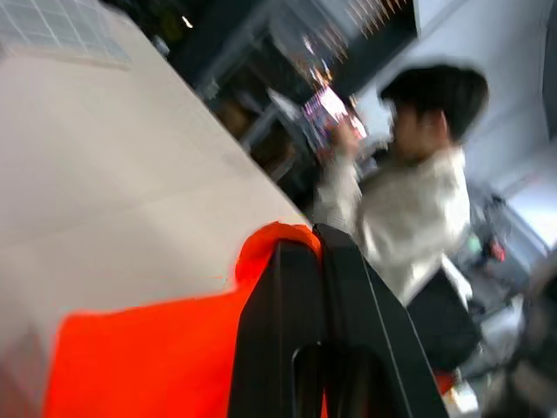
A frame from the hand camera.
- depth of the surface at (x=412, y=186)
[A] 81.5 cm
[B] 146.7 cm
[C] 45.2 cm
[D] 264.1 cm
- [A]
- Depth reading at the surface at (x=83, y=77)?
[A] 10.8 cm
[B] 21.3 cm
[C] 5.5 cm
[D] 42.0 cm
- [D]
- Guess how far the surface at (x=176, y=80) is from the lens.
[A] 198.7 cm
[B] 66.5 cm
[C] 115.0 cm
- [B]
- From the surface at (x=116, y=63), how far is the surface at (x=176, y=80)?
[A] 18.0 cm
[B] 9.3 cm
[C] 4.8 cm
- [A]
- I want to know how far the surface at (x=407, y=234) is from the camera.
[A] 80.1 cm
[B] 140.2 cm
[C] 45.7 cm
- [A]
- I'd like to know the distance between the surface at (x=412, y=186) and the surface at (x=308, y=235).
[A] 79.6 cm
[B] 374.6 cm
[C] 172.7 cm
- [A]
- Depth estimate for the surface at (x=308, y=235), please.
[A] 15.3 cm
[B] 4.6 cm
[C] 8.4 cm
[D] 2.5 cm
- [C]
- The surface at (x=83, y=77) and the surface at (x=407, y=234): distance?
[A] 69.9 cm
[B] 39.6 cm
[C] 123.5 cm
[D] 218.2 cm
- [A]
